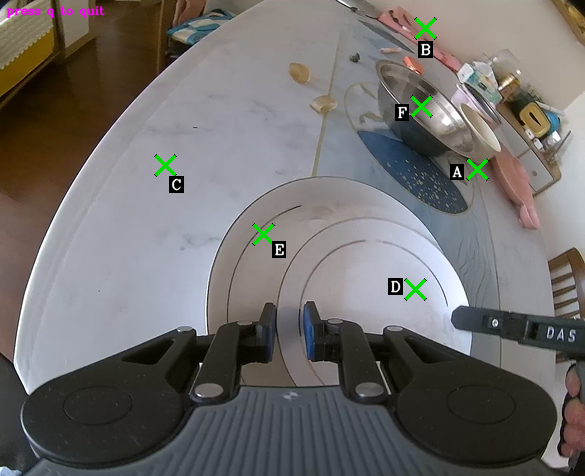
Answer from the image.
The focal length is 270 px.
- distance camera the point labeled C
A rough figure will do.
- About 20 centimeters.
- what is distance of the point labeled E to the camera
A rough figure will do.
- Somewhere near 17 centimeters.
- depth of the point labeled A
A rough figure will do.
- About 41 centimeters.
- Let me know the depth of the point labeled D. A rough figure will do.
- It's roughly 20 centimeters from the lens.
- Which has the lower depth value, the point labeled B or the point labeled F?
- Going with the point labeled F.
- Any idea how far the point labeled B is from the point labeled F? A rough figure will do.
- The distance is about 89 centimeters.
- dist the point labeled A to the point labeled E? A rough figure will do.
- I get 46 centimeters.
